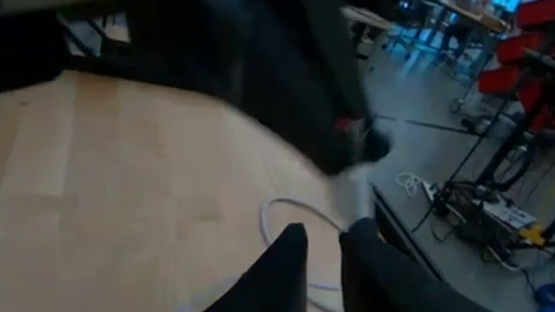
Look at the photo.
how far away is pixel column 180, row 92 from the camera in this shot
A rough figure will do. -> 53 centimetres.
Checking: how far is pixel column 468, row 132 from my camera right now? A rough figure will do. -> 375 centimetres.
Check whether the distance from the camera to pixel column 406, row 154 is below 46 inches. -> No.
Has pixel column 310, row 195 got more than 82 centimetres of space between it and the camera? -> No.
